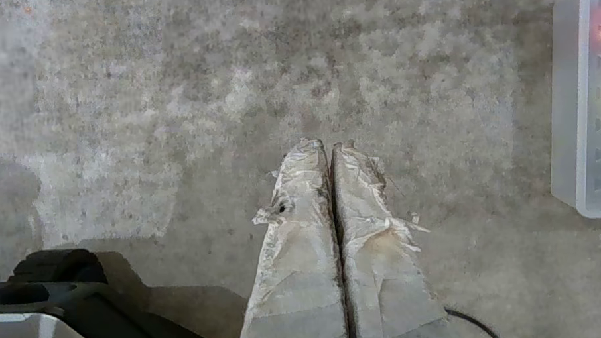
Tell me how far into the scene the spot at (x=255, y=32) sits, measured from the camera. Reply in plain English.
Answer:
Approximately 0.559m.
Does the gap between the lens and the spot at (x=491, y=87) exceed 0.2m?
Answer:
Yes.
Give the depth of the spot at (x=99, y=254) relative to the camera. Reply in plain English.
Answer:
It's 0.583m away.
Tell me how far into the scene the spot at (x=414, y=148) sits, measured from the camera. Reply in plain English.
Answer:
0.552m, roughly.
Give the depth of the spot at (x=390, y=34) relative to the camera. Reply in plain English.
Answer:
Depth: 0.549m.
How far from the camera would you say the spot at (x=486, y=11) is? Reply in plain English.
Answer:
0.541m or so.
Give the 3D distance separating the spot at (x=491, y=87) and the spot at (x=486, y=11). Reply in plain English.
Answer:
I get 0.094m.
